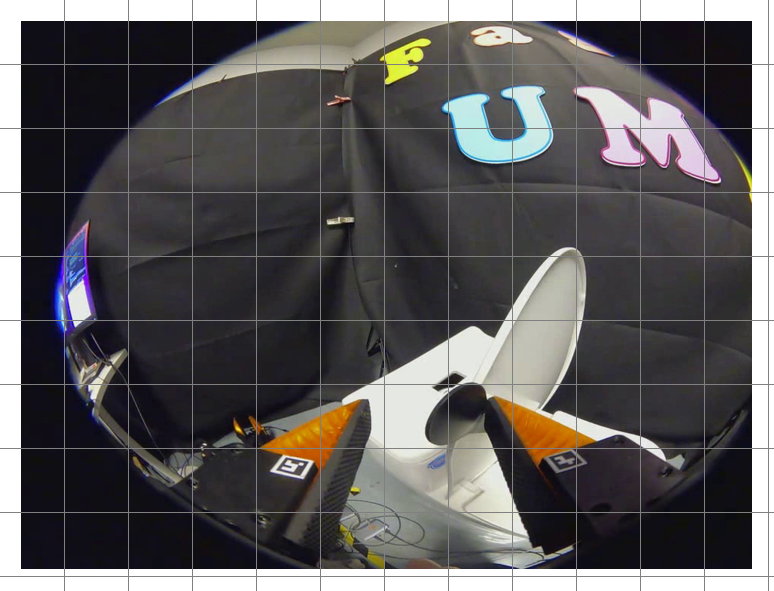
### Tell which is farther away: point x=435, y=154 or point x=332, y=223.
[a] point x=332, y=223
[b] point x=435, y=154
[a] point x=332, y=223

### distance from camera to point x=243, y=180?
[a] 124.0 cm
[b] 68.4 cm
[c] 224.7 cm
[b] 68.4 cm

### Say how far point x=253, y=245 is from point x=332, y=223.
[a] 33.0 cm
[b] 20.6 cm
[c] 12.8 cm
[a] 33.0 cm

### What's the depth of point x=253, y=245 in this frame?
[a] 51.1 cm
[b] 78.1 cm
[b] 78.1 cm

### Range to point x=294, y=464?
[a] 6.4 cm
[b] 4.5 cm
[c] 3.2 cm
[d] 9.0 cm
[a] 6.4 cm

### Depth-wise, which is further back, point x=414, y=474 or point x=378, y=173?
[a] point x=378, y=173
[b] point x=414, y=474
[a] point x=378, y=173

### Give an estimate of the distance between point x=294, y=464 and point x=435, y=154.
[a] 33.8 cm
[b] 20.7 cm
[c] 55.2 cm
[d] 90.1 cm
[d] 90.1 cm

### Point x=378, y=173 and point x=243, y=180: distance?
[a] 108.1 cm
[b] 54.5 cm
[b] 54.5 cm

